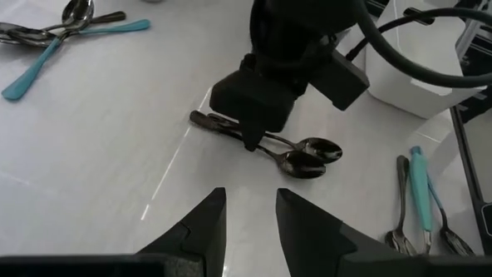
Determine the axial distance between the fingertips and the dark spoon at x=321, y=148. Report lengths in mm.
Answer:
211 millimetres
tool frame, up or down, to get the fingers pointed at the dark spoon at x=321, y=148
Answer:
down
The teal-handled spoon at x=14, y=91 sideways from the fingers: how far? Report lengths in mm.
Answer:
240 millimetres left
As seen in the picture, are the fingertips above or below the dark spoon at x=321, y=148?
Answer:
below
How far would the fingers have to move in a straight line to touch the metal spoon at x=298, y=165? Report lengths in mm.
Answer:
213 millimetres
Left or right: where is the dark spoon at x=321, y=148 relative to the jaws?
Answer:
right
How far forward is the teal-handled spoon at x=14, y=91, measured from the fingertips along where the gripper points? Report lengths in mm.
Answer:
192 millimetres
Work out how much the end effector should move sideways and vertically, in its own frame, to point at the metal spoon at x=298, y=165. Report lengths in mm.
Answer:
70 millimetres right / 64 millimetres down
